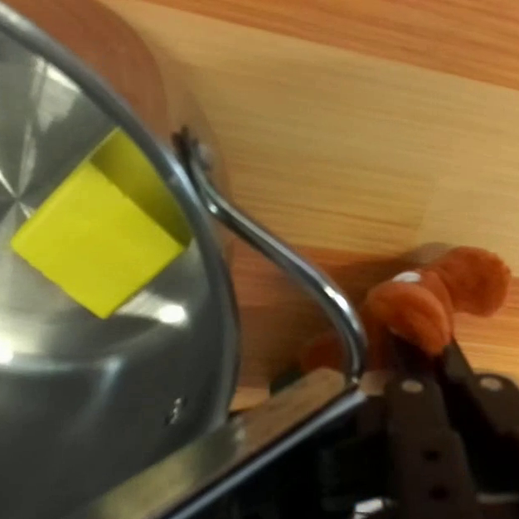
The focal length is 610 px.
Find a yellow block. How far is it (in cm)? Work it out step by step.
Pixel: (99, 240)
Endpoints: (61, 184), (154, 277)
Apparent span = √((154 - 61)² + (277 - 184)²) = 132 px
Actual span ≈ 3.2 cm
Depth = focal length × actual span / apparent span = 610 × 3.2 / 132 = 14.8 cm
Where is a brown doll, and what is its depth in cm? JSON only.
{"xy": [414, 316], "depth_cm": 15.4}
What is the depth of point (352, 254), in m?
0.198
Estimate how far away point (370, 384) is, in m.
0.140
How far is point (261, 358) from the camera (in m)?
0.216
